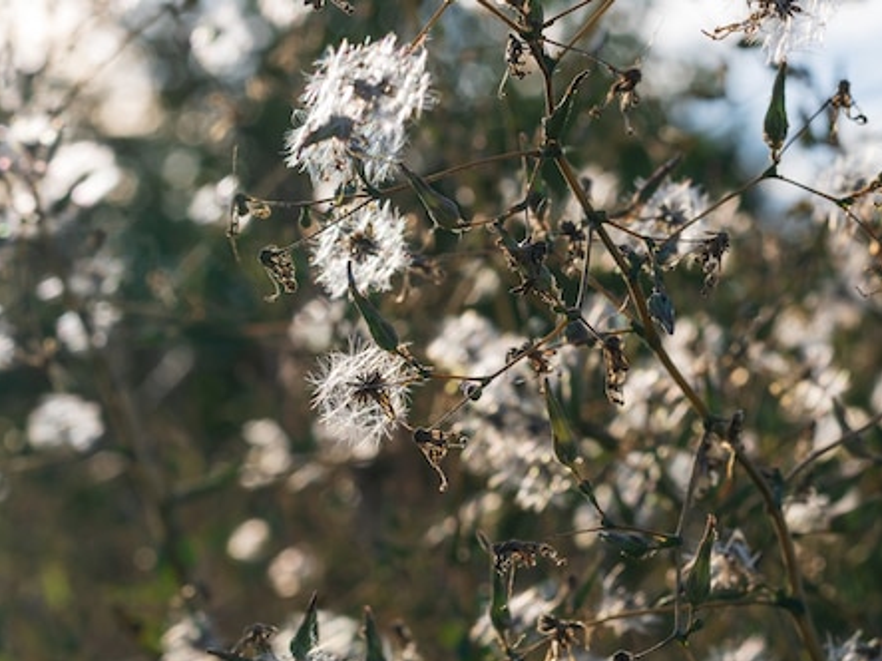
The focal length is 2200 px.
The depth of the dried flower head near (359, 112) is 33 cm.
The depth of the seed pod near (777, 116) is 34 cm.
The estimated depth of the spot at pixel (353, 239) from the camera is 35 cm.
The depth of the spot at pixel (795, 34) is 34 cm.
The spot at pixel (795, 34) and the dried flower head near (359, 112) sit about 7 cm from each other.
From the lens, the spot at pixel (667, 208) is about 40 cm away.
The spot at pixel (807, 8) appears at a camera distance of 34 cm.
